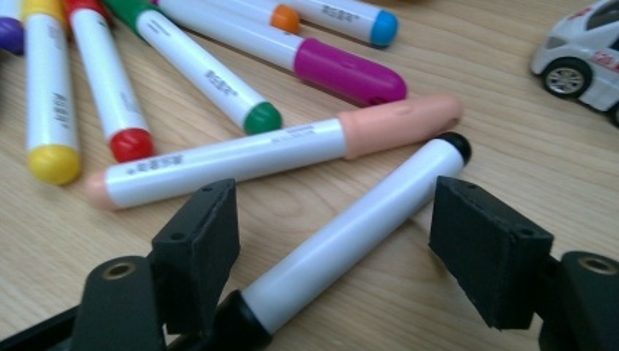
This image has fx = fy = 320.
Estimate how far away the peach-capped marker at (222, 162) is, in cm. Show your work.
Physical size ~ 13.4 cm
Endpoints: (86, 192), (462, 110)
Apparent size = sqrt((462 - 86)**2 + (192 - 110)**2) = 385 px
Distance = focal length * physical size / apparent size = 320 * 13.4 / 385 = 11.1 cm
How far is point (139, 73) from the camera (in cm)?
14.8
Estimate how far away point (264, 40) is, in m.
0.139
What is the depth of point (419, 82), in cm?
14.0
